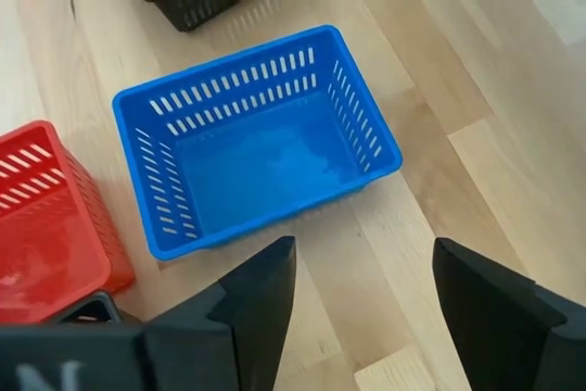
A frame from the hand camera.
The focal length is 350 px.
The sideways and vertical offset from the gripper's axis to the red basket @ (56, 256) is 0.203 m left and 0.069 m down.
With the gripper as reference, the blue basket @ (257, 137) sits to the left.
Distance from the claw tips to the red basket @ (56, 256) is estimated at 0.244 m.
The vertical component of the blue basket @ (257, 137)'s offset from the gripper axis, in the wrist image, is 0.003 m up.
